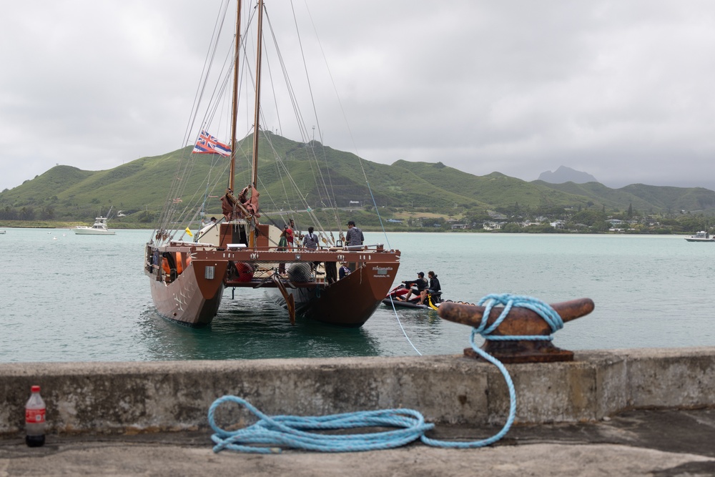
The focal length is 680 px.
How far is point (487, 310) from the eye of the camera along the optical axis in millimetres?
4699

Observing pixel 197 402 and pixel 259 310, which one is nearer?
pixel 197 402

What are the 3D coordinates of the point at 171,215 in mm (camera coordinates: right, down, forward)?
(-6426, -789, 23578)

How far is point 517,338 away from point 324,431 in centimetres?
147

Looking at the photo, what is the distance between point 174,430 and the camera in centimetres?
454

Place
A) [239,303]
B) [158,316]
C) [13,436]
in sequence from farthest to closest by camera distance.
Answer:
1. [239,303]
2. [158,316]
3. [13,436]

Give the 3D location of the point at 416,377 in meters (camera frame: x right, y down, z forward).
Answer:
(0.41, 0.97, 4.76)

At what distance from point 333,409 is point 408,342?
15.4 meters

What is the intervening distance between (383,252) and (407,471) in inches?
541

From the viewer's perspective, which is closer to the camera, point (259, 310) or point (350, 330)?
point (350, 330)

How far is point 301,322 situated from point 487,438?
58.1ft

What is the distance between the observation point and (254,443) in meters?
4.33

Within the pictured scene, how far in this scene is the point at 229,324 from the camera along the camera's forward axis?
22141 millimetres

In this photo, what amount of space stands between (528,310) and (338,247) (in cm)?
1502

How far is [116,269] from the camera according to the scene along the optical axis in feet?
182

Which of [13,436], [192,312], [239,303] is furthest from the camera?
[239,303]

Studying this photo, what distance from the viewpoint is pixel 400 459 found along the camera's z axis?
13.4 feet

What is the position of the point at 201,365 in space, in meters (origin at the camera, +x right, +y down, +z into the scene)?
(-1.06, 0.86, 4.62)

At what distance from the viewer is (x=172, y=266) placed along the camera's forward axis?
2036 centimetres

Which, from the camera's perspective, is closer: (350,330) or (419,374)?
(419,374)

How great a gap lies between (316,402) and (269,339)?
49.2ft

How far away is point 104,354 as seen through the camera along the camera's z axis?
1780 cm

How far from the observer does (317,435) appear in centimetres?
439
